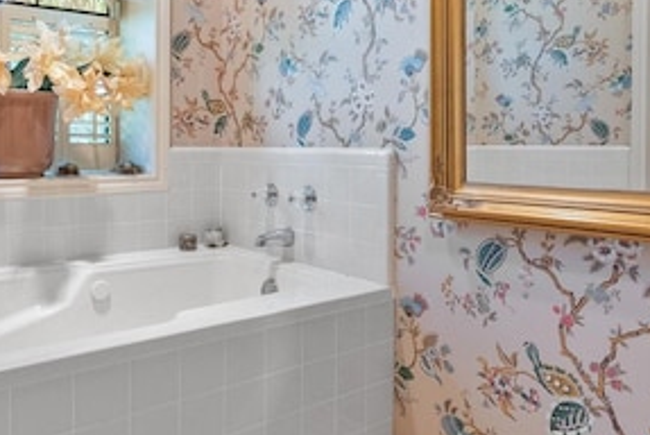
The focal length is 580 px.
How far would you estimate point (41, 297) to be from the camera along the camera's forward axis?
1.78 m

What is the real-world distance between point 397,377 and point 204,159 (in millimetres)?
1055

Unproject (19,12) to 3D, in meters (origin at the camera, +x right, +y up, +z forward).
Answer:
(-1.10, 0.73, 1.91)

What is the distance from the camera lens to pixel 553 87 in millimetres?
1355

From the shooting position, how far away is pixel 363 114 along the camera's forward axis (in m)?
1.75

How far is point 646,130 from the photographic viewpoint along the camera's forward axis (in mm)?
1207

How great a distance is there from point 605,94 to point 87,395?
123 cm

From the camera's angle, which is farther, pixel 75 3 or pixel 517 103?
pixel 75 3

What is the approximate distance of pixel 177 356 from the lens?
127 centimetres

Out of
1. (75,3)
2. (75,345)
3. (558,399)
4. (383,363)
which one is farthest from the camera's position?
(75,3)

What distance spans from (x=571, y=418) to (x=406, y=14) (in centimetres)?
106

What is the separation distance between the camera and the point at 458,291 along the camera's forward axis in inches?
61.5

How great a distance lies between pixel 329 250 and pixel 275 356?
19.5 inches

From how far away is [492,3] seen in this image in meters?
1.42

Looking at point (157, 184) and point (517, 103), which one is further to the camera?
point (157, 184)

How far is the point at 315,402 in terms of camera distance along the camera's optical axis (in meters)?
1.56

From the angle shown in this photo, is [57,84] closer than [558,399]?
No

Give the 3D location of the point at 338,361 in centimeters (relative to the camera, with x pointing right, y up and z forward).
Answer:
(3, -37, 161)

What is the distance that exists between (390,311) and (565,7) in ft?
3.01

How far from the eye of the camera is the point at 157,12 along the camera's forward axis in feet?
6.61

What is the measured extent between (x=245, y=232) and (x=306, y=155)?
44cm

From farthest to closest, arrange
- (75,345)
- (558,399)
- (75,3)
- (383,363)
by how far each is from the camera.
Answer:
(75,3) > (383,363) > (558,399) > (75,345)

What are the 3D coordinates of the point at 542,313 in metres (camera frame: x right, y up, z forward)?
(0.48, -0.20, 1.39)
